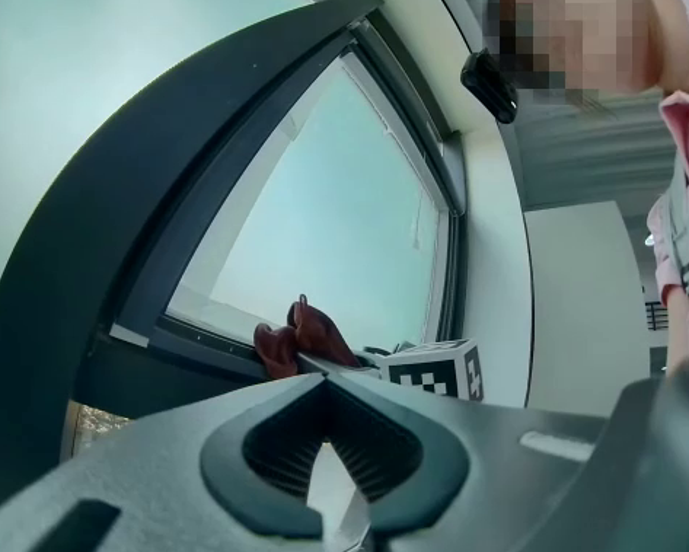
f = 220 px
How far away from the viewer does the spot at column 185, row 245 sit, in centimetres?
16.4 cm
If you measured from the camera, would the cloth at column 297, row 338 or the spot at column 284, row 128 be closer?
the cloth at column 297, row 338
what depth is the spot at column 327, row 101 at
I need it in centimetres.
43.9 cm
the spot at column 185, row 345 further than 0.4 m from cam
no
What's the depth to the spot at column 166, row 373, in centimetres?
15.5 cm
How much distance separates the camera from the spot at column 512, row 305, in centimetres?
73.3 cm
